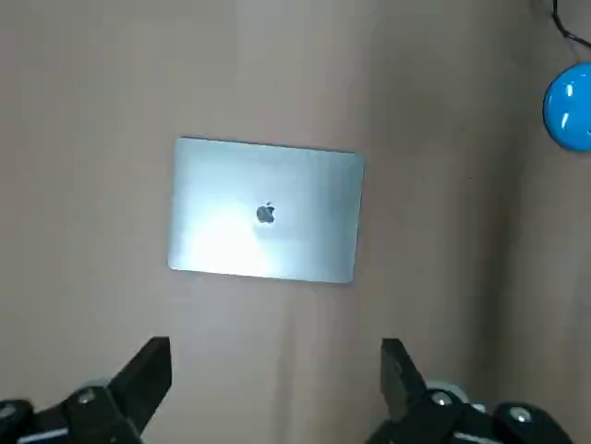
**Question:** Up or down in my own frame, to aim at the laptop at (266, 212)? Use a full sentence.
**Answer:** To aim directly at the laptop at (266, 212), the end effector must shift, in its own camera frame, up.

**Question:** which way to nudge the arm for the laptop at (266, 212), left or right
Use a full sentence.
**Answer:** To line up with the laptop at (266, 212), the gripper must shift left.

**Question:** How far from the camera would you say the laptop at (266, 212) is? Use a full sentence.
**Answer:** The camera sees the laptop at (266, 212) at a depth of 58.7 centimetres.

